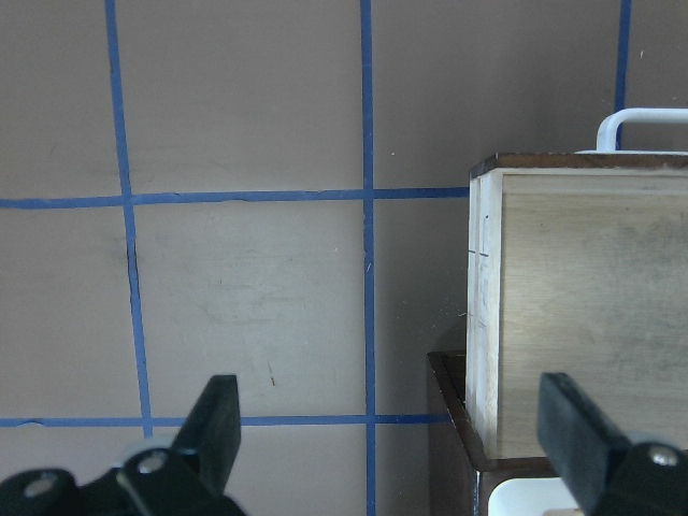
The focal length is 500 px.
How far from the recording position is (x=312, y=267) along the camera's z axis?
499mm

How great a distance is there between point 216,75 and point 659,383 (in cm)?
45.8

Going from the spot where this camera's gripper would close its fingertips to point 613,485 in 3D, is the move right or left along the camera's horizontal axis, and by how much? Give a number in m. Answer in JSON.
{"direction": "right", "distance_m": 0.030}

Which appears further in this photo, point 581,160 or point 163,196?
point 163,196

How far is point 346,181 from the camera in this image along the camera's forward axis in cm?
48.6

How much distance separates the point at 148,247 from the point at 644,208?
435mm

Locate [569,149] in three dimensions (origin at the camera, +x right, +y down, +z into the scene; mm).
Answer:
(207, -102, 480)

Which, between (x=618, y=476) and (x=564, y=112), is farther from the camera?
(x=564, y=112)

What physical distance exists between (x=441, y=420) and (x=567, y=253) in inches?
6.78

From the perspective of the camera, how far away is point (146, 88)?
47.5 cm

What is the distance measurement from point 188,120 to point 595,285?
1.258ft

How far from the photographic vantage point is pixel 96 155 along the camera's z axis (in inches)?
19.08

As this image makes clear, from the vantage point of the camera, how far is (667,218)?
0.368 meters

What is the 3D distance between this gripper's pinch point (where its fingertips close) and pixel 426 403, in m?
0.382

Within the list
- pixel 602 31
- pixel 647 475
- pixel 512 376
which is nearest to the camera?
pixel 647 475

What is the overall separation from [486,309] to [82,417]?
437mm

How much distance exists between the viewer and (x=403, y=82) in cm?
47.1

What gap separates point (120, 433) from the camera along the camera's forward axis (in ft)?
1.729

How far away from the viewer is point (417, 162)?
1.583ft

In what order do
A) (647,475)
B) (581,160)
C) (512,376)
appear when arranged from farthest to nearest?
(512,376)
(581,160)
(647,475)

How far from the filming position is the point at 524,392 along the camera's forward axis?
380 mm

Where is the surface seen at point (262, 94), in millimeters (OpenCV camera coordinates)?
(-85, -154, 474)

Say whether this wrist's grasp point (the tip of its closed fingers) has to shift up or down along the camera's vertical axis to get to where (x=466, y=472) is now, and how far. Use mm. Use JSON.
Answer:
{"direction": "down", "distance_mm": 104}

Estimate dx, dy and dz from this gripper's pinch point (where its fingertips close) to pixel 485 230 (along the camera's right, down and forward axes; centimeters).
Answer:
(7.9, -5.6, 18.3)

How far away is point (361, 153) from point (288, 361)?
22.2 centimetres

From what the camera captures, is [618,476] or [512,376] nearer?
[618,476]

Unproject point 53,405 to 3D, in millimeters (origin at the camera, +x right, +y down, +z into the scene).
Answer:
(-313, 156, 523)
